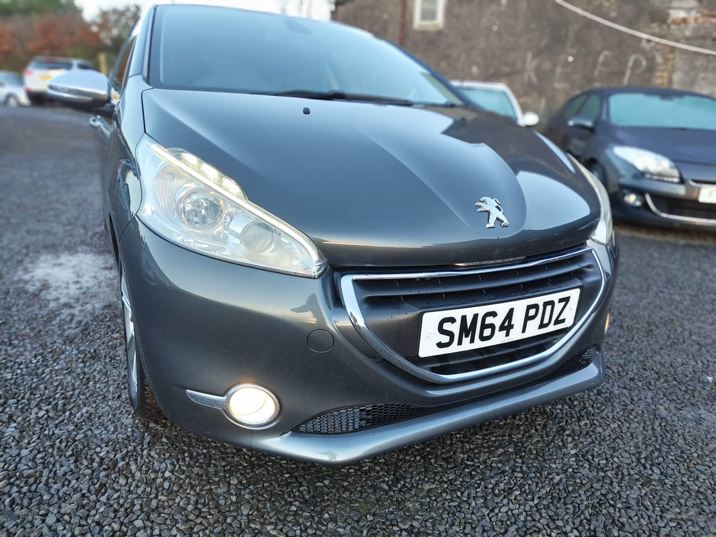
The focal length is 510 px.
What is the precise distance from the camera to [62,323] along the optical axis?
7.25 feet

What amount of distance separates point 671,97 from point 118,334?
514 centimetres

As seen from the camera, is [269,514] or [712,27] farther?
[712,27]

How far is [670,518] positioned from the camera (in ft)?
4.33

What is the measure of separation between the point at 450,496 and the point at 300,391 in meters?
0.53

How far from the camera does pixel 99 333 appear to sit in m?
2.12

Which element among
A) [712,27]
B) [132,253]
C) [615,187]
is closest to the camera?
[132,253]

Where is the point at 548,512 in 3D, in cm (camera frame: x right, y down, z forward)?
(49, 63, 133)

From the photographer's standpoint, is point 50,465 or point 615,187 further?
point 615,187

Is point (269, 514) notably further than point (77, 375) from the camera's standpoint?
No

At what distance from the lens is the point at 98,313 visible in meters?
2.30

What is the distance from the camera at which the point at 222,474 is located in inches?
54.5

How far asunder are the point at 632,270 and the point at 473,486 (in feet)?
7.95

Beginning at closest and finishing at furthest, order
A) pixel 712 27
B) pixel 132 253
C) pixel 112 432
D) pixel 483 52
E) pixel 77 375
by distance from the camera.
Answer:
pixel 132 253 → pixel 112 432 → pixel 77 375 → pixel 712 27 → pixel 483 52

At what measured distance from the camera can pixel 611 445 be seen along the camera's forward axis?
1.60m

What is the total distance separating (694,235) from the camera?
165 inches

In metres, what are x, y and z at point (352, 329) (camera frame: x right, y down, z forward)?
(-0.01, 0.14, 1.14)

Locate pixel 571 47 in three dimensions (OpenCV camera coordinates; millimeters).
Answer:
(4138, -4282, 9938)

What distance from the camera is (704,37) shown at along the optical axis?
28.9 ft

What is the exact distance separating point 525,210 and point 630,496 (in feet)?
2.71

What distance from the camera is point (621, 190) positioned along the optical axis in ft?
13.0

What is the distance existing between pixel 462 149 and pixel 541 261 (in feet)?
1.47

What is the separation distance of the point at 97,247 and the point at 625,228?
13.4ft
